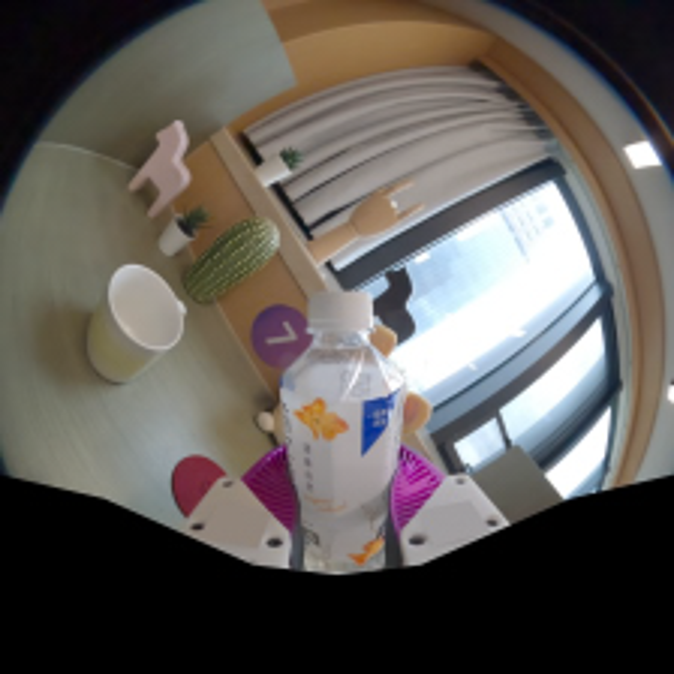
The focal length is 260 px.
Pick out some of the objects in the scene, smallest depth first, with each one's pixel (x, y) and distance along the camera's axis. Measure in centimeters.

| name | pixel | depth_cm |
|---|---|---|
| white mug | [136, 320] | 22.1 |
| red coaster | [197, 473] | 22.6 |
| pink animal figurine | [166, 170] | 31.7 |
| small potted plant | [182, 230] | 36.6 |
| green cactus | [242, 251] | 36.7 |
| wooden hand figurine | [416, 410] | 39.8 |
| small potted plant | [284, 163] | 43.1 |
| green cactus | [290, 157] | 43.2 |
| purple round sign | [281, 332] | 47.1 |
| black cat figurine | [392, 311] | 51.0 |
| wooden hand figurine | [377, 215] | 51.3 |

